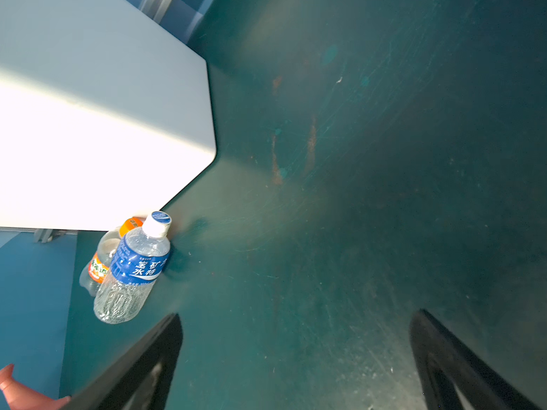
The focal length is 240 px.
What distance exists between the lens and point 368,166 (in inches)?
6.96

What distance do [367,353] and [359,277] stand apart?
0.045 meters

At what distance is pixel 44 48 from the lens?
0.680 feet

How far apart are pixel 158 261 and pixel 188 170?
0.125m

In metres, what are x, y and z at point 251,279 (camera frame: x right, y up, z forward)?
(-0.021, -0.069, 0.243)

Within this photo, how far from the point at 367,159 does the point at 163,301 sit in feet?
1.077

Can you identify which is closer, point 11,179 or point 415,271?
point 415,271

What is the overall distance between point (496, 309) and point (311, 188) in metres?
0.138

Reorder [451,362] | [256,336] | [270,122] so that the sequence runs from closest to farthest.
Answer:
[451,362], [256,336], [270,122]

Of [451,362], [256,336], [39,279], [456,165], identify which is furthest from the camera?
[39,279]

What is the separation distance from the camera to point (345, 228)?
183 millimetres

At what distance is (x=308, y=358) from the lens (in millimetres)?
188

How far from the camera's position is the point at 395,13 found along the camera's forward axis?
180 millimetres

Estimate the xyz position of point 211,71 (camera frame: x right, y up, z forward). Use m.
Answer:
(-0.100, 0.203, 0.382)

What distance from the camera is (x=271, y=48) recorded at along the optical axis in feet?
0.935

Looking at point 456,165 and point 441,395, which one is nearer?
point 441,395

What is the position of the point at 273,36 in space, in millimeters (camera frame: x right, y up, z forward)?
(0, 198, 287)

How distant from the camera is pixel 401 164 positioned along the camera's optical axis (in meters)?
0.160

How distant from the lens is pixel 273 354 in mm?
211

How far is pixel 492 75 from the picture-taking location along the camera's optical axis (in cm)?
13.2

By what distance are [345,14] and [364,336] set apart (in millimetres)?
259

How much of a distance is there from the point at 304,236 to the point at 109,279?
30.3 centimetres

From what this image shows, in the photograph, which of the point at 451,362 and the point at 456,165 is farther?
the point at 456,165
